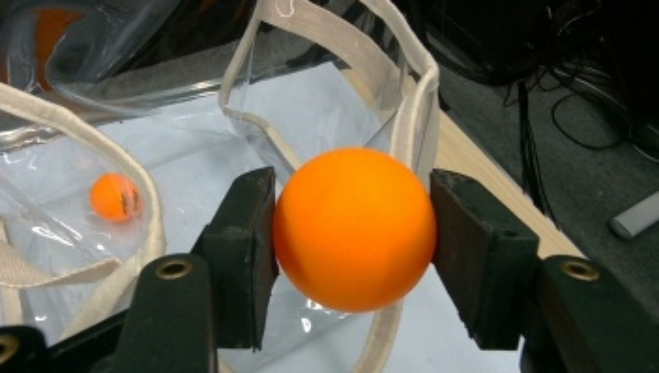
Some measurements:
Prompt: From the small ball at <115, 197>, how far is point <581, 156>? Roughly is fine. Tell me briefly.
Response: roughly 148 centimeters

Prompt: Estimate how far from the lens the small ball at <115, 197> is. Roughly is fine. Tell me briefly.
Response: Estimated at 31 centimeters.

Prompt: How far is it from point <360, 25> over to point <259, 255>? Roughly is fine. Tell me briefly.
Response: Roughly 23 centimeters.

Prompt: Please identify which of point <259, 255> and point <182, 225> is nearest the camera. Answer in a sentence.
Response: The closer one is point <259, 255>.

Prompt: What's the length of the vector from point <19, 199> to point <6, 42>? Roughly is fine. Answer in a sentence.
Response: It's about 17 centimeters.

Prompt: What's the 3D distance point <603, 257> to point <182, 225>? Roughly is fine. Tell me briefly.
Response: Roughly 123 centimeters.

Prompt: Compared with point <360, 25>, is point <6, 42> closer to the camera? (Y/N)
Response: Y

